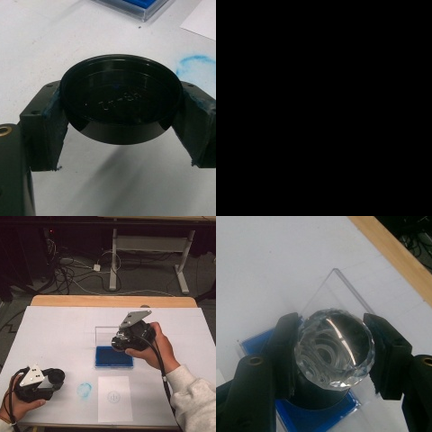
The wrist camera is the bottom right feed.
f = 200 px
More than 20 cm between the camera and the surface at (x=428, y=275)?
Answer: Yes.
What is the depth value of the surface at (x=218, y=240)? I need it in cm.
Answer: Around 31.1 cm.
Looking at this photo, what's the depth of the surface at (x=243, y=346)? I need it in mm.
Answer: Around 225 mm.
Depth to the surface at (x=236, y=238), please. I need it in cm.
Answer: Around 32.1 cm.
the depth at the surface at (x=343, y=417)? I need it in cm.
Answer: Around 21.6 cm.
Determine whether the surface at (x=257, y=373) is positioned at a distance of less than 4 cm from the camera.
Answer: No.
